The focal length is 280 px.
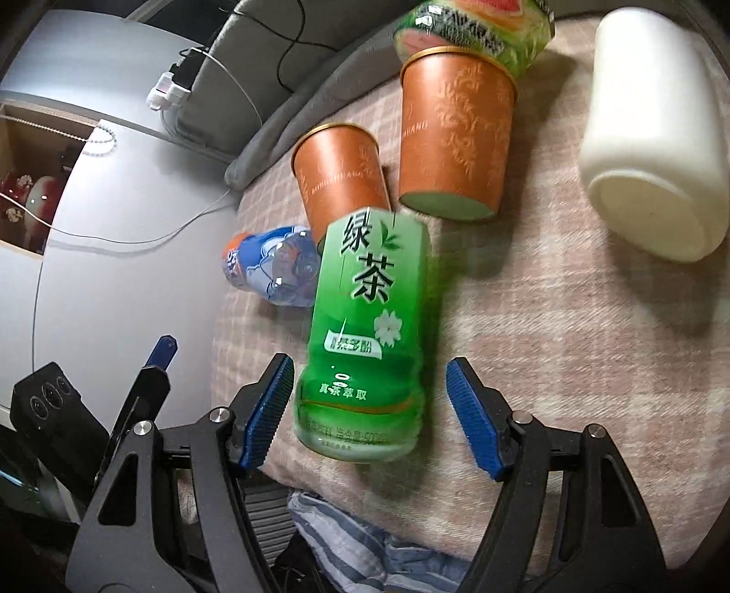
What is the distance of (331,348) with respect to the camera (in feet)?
0.365

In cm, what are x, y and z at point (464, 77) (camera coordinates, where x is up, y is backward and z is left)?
(9.8, -9.8, -4.6)

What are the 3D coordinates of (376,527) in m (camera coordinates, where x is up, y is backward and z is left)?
(-0.160, -0.137, -0.006)

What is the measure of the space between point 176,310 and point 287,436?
1.238 feet

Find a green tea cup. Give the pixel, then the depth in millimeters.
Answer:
[369,332], 111 millimeters

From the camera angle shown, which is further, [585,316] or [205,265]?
[205,265]

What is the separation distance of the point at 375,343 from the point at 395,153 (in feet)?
0.534

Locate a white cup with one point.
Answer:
[657, 136]

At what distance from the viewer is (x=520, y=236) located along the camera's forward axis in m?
0.124

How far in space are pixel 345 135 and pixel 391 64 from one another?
0.453ft

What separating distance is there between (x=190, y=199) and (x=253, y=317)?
0.340 metres

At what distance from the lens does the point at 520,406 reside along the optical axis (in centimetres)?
10.4

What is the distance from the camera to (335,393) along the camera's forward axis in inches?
4.13

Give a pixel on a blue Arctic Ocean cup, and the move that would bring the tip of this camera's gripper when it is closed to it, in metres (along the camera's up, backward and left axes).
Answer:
(269, 264), offset (0.052, -0.052, 0.066)

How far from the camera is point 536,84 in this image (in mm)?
123

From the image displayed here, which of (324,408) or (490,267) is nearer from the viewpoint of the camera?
(324,408)

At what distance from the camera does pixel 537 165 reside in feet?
0.399

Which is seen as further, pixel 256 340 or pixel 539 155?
pixel 256 340

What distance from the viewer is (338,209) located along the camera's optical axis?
0.500 ft

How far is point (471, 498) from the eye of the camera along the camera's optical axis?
103 mm
